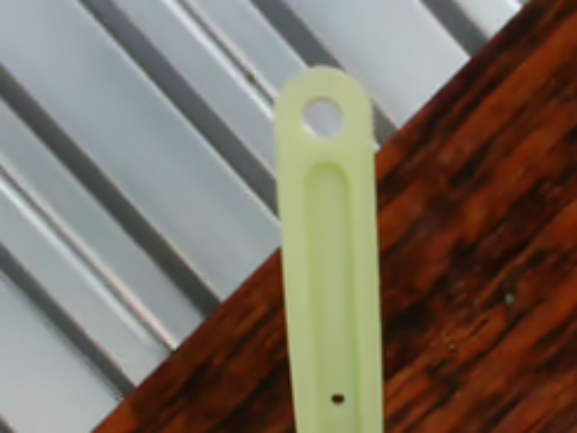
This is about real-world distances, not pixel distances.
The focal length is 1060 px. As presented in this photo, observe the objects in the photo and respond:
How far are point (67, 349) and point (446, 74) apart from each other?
151 mm

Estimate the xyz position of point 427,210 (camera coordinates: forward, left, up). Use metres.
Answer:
(0.339, -0.044, 0.002)

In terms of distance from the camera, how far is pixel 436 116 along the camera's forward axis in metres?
0.338

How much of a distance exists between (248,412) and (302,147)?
0.209 metres

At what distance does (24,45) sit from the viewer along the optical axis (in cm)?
35.1

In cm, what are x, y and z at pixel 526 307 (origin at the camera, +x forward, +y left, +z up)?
(33.7, -7.6, -2.9)

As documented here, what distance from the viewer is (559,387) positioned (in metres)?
0.336

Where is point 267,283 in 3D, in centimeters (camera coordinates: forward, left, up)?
(34.4, 0.7, -2.2)

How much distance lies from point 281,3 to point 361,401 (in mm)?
213

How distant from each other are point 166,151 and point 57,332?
0.227 feet

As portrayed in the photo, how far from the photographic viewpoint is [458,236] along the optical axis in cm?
33.8

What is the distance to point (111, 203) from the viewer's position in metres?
0.349

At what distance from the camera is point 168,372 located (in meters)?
0.347

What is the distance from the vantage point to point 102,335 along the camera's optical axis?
0.350 meters

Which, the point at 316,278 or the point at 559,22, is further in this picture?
the point at 559,22

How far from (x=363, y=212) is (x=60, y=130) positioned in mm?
219

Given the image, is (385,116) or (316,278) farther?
(385,116)

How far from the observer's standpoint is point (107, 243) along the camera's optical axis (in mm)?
349

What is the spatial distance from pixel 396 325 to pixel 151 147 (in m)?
0.097

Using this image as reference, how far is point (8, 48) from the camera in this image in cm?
35.2
